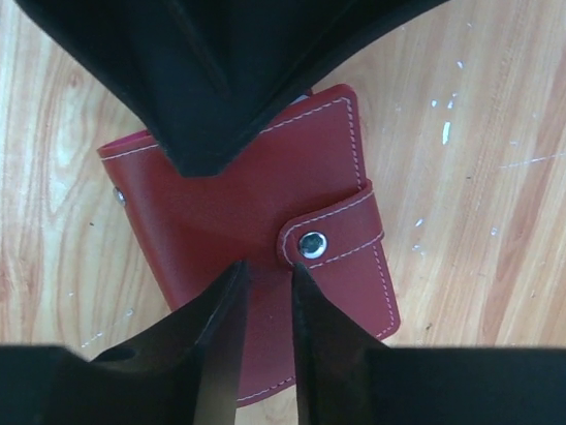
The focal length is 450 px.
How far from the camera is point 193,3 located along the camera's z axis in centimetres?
7.7

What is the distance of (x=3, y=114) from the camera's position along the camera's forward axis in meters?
0.132

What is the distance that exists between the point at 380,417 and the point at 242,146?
3.56 inches

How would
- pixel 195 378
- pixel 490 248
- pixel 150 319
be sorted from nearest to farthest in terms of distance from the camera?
pixel 195 378 → pixel 150 319 → pixel 490 248

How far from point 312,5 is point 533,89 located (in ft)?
0.481

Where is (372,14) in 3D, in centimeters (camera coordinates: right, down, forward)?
(1.5, -3.3, 7.4)

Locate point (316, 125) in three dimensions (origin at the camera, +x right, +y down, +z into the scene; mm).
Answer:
(10, -26, 132)

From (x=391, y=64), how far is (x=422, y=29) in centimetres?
1.8

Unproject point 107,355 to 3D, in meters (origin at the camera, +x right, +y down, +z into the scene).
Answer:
(-0.030, 0.024, 0.075)

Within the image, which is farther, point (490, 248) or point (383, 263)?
point (490, 248)

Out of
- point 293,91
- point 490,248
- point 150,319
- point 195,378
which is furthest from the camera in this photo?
point 490,248

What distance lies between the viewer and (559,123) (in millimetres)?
194

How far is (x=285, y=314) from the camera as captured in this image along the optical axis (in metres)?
0.155

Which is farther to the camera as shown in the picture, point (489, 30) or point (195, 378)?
point (489, 30)

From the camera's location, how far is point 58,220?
14.5cm

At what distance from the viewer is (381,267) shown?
0.533 ft

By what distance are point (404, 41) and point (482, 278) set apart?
0.113 metres

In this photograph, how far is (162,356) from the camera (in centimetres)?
7.2

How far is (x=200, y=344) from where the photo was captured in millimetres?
78

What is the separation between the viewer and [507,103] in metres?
0.184

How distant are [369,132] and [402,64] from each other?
28mm

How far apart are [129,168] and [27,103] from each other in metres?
0.039

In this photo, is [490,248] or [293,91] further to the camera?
[490,248]
